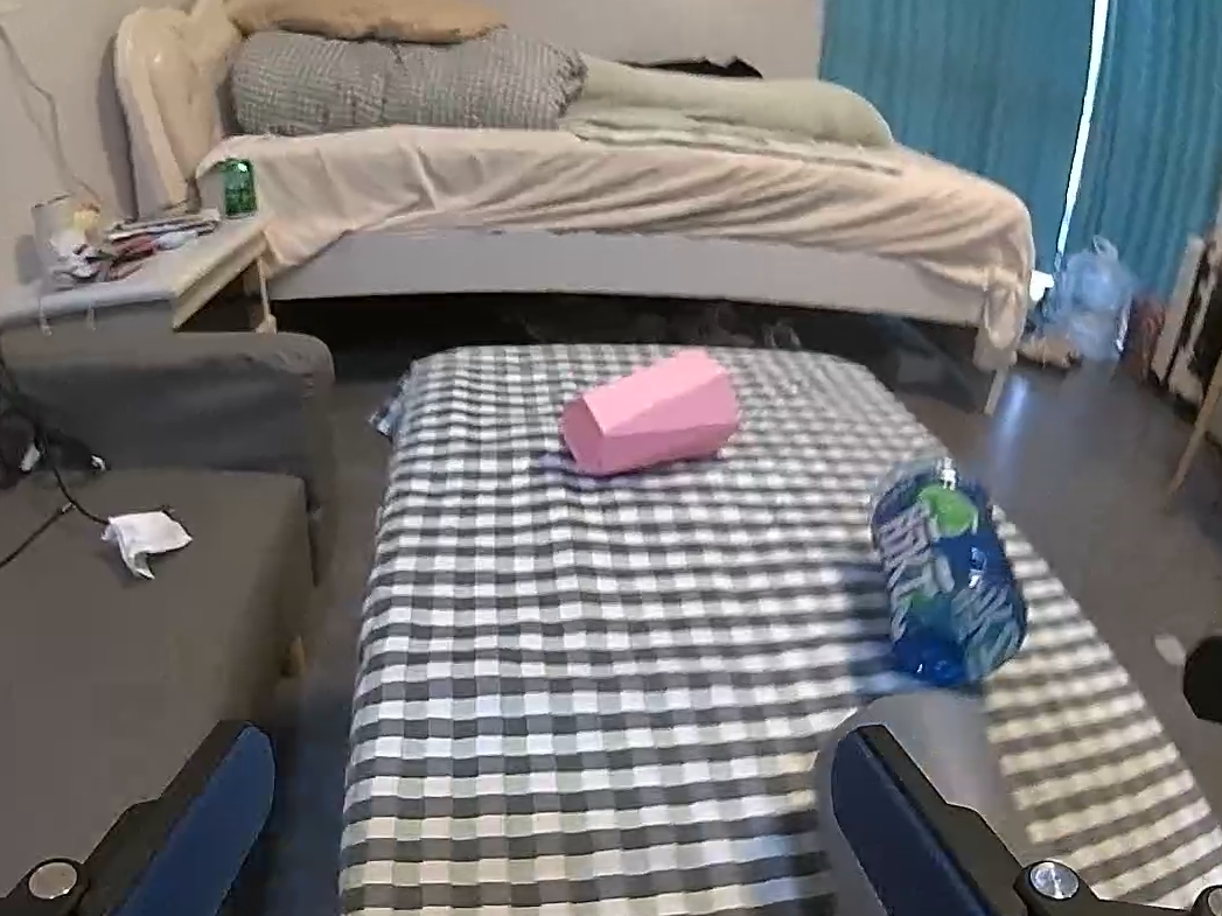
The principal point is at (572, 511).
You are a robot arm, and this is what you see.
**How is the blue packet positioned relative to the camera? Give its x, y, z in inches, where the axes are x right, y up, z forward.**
(6.8, -1.2, 10.7)

